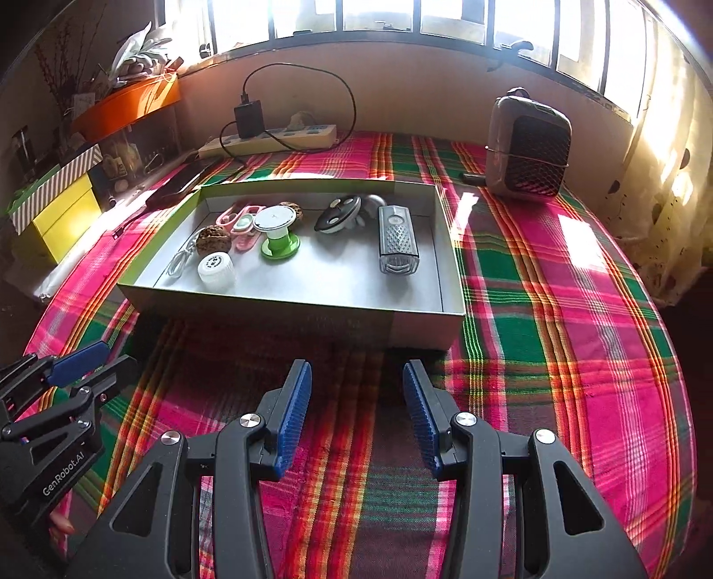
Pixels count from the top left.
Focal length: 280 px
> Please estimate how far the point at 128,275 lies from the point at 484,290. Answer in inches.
approx. 10.9 in
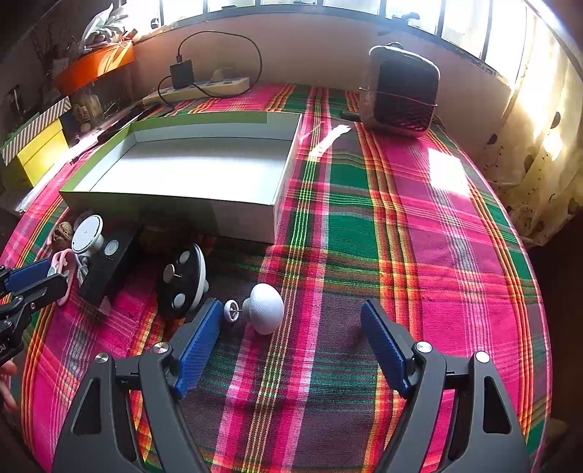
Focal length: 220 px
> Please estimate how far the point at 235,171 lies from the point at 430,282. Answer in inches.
approx. 7.4 in
